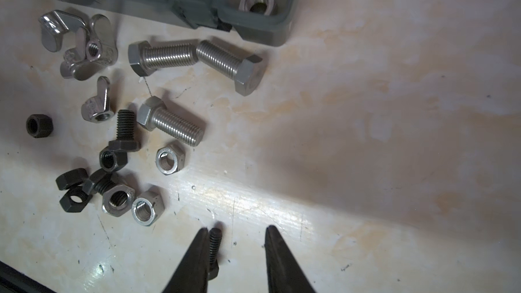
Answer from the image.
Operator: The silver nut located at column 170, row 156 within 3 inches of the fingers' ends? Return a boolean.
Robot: False
